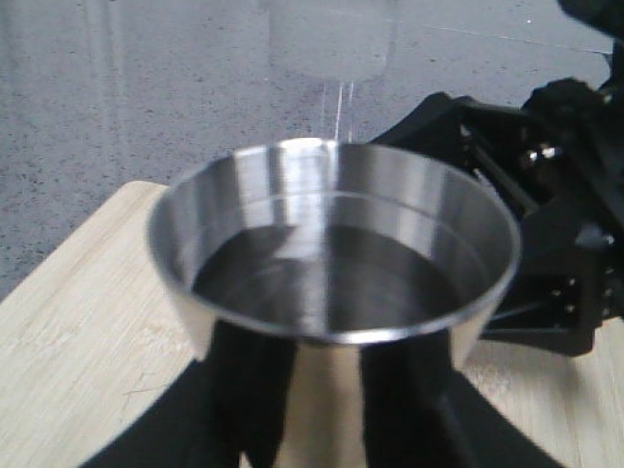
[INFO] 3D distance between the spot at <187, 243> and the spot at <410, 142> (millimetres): 194
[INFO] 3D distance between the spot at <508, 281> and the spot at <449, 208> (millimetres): 23
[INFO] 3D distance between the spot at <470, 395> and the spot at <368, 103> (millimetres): 435
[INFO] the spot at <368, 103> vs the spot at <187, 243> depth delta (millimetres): 411
